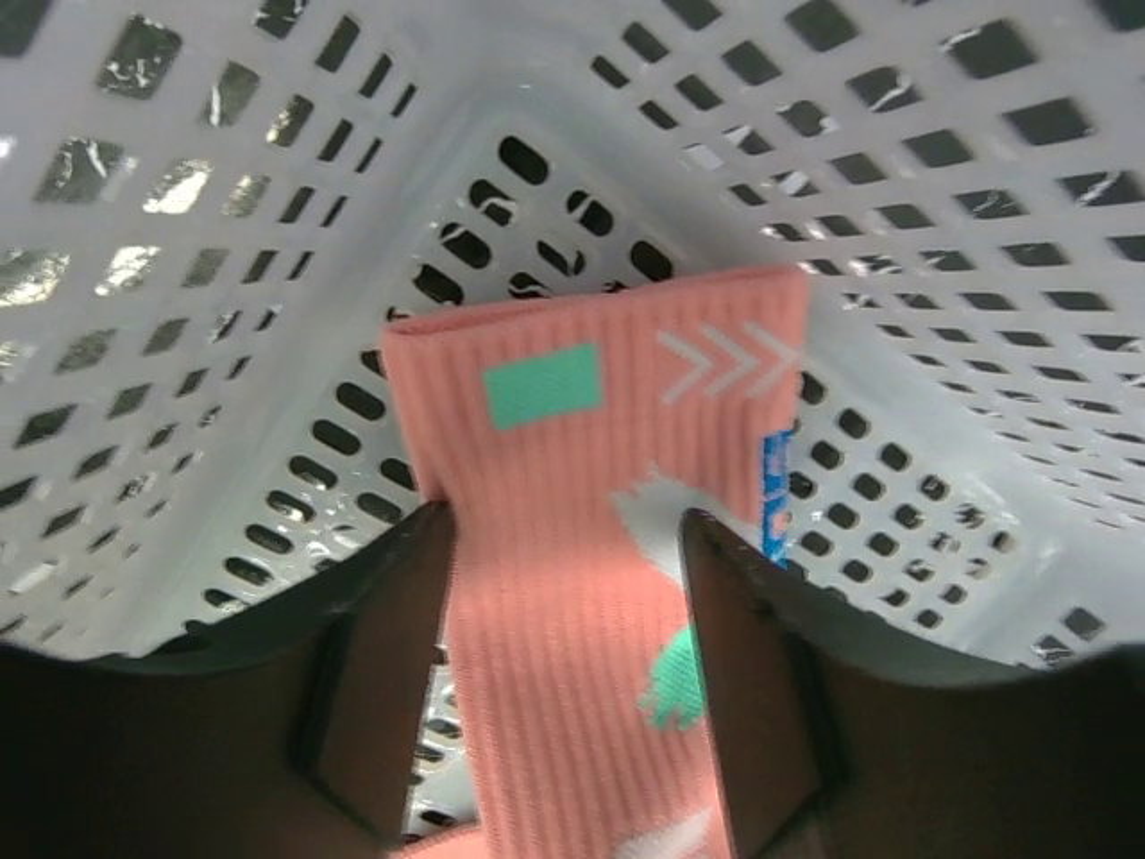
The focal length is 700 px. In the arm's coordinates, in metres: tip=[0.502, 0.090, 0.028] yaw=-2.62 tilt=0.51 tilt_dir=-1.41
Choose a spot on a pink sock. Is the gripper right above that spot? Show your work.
Pink sock: pixel (569, 421)
Going straight down, the gripper lands at: (566, 526)
Offset right in the picture ~ 0.000 m
Offset up in the picture ~ 0.026 m
Picture right, in the arm's axes = (cos(yaw), sin(yaw)) = (cos(-2.62), sin(-2.62)) = (-0.867, -0.498)
Picture up, in the arm's axes = (-sin(yaw), cos(yaw)) = (0.498, -0.867)
Move = offset right * picture right + offset up * picture up = 0.000 * (-0.867, -0.498) + 0.026 * (0.498, -0.867) = (0.013, -0.023) m
Goal = tip + move = (0.502, 0.090) + (0.013, -0.023) = (0.515, 0.067) m
Distance to move = sqrt(0.013**2 + (-0.023)**2) = 0.026 m
Lined up (within 0.02 m)? 0.026 >= 0.02, so no
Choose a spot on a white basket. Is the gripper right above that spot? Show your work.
White basket: pixel (650, 126)
Going straight down, the gripper lands at: (566, 526)
Offset right in the picture ~ 0.014 m
Offset up in the picture ~ 0.078 m
Picture right, in the arm's axes = (cos(yaw), sin(yaw)) = (cos(-2.62), sin(-2.62)) = (-0.867, -0.498)
Picture up, in the arm's axes = (-sin(yaw), cos(yaw)) = (0.498, -0.867)
Move = offset right * picture right + offset up * picture up = 0.014 * (-0.867, -0.498) + 0.078 * (0.498, -0.867) = (0.027, -0.075) m
Goal = tip + move = (0.502, 0.090) + (0.027, -0.075) = (0.529, 0.015) m
Distance to move = sqrt(0.027**2 + (-0.075)**2) = 0.080 m
Lined up (within 0.02 m)? 0.080 >= 0.02, so no
